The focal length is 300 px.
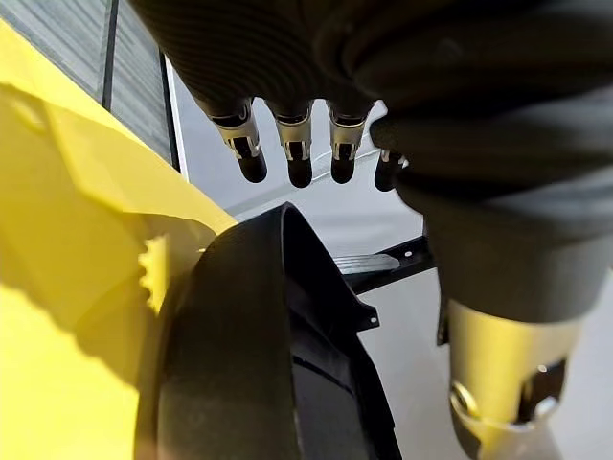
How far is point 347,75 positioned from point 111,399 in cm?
10.6

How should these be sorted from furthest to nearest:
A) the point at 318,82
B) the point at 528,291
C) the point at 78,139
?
the point at 78,139, the point at 318,82, the point at 528,291

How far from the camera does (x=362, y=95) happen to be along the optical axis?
0.087 m

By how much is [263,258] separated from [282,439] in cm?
5.6

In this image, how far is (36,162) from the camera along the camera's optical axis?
9.8 centimetres

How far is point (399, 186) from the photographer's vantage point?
72 mm

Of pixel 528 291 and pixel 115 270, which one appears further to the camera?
pixel 115 270

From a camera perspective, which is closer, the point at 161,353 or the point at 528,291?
the point at 528,291

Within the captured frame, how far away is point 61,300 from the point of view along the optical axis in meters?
0.087

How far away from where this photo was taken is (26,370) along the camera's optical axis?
0.074 meters

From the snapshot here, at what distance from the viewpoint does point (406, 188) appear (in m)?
0.069

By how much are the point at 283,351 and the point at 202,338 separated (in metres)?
0.031

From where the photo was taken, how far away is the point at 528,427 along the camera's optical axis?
73 millimetres

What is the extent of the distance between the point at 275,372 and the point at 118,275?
0.221ft

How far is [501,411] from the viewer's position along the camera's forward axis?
0.233 ft

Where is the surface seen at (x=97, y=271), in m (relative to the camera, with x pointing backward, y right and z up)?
(-0.099, -0.071, -0.008)

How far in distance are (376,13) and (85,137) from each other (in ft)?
0.426

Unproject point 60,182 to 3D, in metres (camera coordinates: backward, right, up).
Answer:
(-0.103, -0.086, 0.022)

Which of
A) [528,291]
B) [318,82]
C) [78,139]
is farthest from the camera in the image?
[78,139]

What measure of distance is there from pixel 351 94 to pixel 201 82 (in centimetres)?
4.2

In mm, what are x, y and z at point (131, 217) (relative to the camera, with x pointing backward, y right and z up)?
(-126, -76, 13)

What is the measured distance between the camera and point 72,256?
94 millimetres
